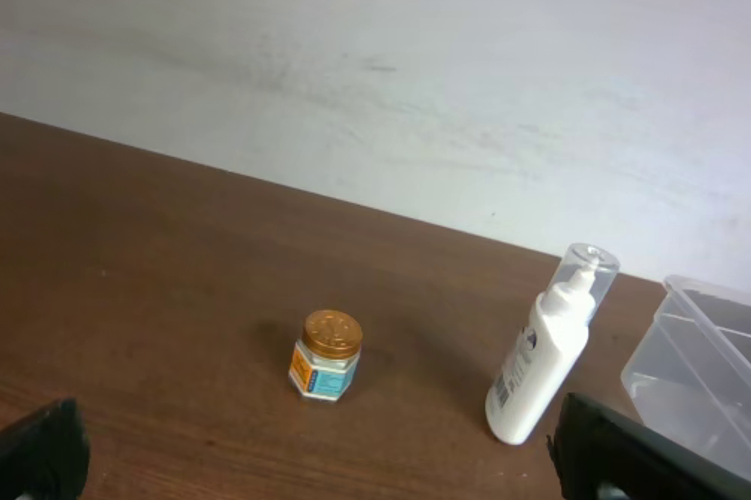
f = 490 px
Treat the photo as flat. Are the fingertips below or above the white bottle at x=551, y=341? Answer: below
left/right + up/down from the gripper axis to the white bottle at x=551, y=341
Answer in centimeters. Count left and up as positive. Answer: [-13.1, -9.9]
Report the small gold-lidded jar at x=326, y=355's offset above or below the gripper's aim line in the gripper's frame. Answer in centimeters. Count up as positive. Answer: -12.0
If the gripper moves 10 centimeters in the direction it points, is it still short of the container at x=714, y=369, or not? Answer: yep
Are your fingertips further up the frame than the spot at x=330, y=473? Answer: yep
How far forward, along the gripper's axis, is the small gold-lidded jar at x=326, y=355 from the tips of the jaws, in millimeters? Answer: 172
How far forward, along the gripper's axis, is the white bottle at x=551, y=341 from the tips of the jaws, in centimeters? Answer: 15.9
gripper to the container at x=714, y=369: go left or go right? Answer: right
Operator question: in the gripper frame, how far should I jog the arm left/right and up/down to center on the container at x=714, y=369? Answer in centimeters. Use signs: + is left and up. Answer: [-24.9, -13.2]
